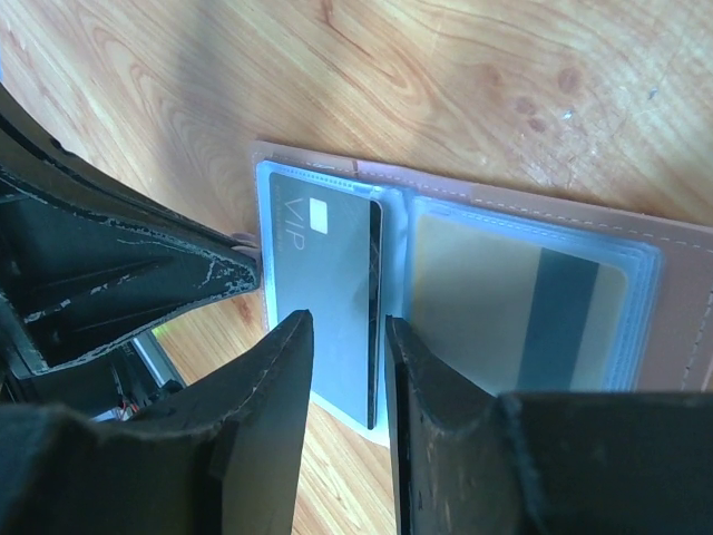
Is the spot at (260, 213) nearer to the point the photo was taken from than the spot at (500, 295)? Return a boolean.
False

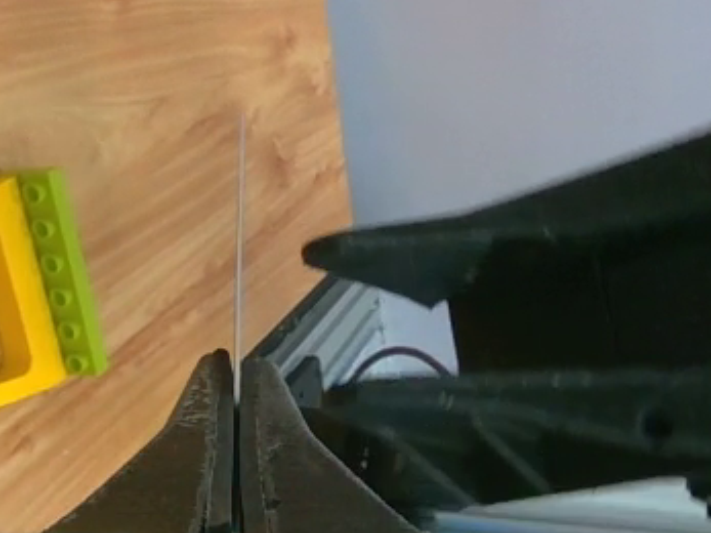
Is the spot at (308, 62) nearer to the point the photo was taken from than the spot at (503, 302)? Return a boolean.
False

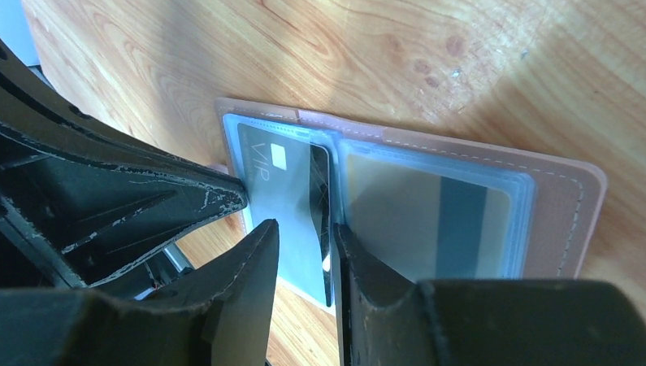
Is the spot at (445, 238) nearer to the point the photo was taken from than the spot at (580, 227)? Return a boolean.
False

